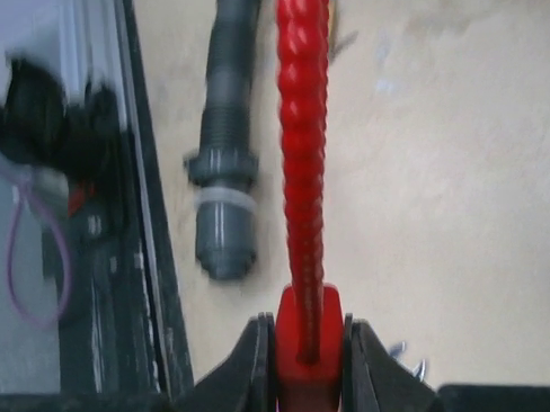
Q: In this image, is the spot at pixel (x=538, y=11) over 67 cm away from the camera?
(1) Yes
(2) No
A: (2) No
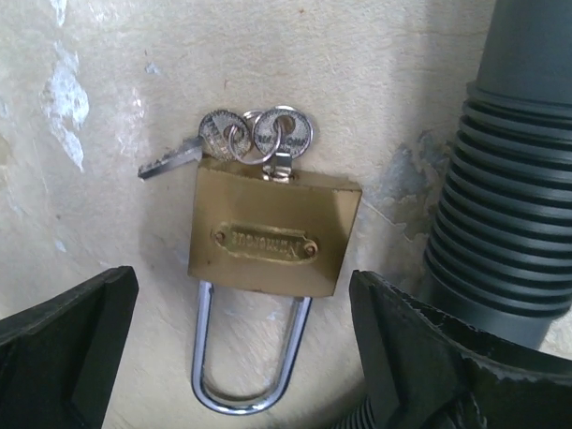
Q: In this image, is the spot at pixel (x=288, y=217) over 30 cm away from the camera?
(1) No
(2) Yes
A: (1) No
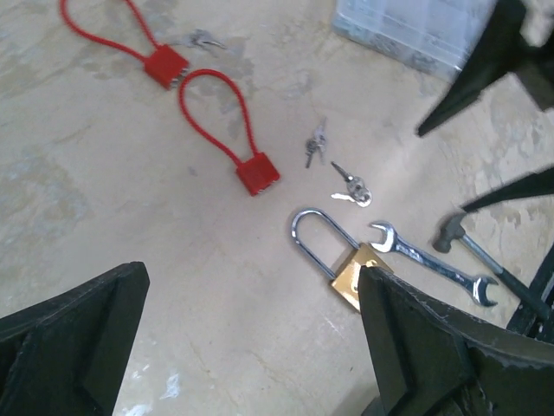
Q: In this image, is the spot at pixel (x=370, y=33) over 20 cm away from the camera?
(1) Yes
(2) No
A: (1) Yes
